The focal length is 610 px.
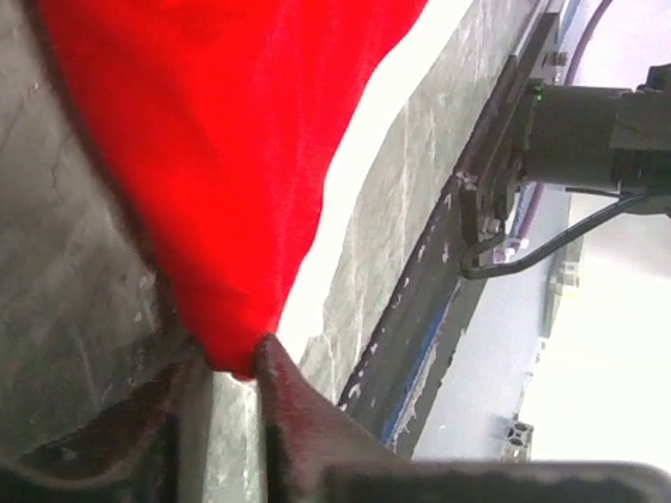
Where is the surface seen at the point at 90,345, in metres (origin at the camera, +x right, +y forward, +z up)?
(-0.051, 0.121, -0.020)

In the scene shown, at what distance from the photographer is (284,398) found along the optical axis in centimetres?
9.7

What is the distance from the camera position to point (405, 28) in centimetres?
19.7

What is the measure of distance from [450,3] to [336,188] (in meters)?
0.111

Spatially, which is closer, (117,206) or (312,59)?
(117,206)

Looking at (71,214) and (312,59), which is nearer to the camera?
(71,214)

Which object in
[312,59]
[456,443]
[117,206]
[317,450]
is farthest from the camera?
[456,443]

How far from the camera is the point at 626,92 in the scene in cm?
38.8

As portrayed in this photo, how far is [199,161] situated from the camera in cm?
10.9

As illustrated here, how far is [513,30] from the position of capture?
0.396 meters

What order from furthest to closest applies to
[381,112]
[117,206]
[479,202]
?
[479,202] > [381,112] > [117,206]

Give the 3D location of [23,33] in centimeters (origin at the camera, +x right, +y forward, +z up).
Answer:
(-5.2, 9.6, 3.6)

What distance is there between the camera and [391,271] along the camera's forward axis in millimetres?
277

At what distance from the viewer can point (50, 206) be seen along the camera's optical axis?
0.106 metres

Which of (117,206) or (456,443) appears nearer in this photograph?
(117,206)

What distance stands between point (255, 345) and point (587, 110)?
0.322 m

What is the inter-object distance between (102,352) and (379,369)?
18.0 centimetres

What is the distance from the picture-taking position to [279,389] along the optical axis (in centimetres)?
10.1

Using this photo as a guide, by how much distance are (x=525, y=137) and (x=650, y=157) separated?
6.8cm

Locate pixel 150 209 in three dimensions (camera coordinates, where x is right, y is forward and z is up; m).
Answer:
(-0.036, 0.115, 0.008)

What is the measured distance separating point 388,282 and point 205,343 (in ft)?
0.496

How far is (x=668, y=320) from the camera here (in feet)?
3.450

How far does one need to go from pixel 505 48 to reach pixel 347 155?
220mm
